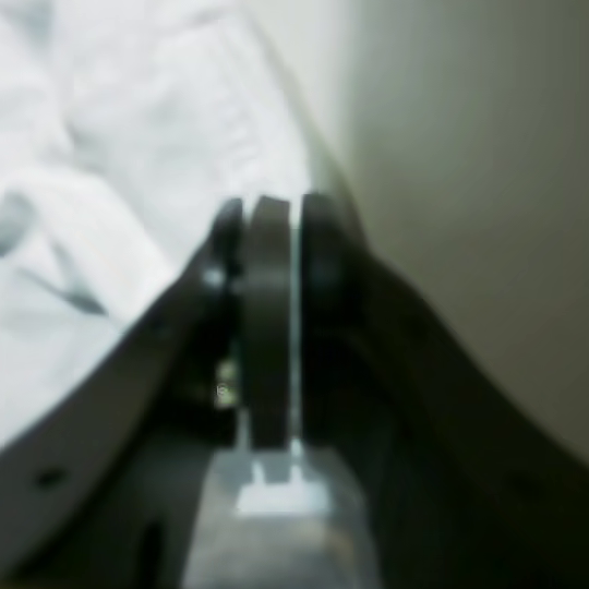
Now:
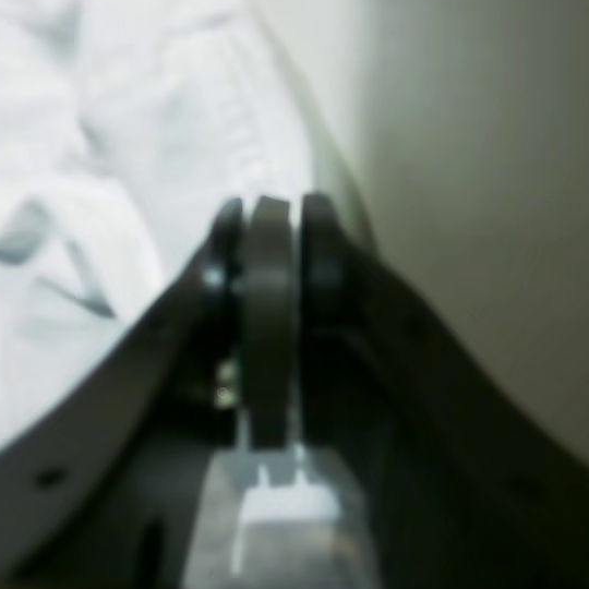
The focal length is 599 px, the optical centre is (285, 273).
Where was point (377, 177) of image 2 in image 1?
[365, 171]
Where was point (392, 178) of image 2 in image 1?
[379, 173]
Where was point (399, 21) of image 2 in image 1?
[386, 15]
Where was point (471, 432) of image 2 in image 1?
on the gripper
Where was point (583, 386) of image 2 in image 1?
[573, 381]
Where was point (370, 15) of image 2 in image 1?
[356, 10]
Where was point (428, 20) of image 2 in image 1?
[414, 14]
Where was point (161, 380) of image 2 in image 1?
on the gripper
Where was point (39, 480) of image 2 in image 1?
on the gripper
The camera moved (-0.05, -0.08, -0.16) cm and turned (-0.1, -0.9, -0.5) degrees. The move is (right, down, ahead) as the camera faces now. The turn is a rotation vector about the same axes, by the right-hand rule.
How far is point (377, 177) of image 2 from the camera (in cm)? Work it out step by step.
Same point in image 1: (365, 171)
Lens distortion: small
With the camera's turn undone = (365, 171) rotated by (0.1, 0.9, 0.5) degrees = (376, 170)
Disparity in y = 170 - 177 = -7 px, too small to triangulate
Depth ≈ 14.3 cm
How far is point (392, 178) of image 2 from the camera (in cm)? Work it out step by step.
Same point in image 1: (379, 173)
Lens distortion: small
With the camera's turn undone = (379, 173) rotated by (0.1, 0.9, 0.5) degrees = (390, 173)
Disparity in y = 173 - 178 = -5 px, too small to triangulate
Depth ≈ 14.2 cm
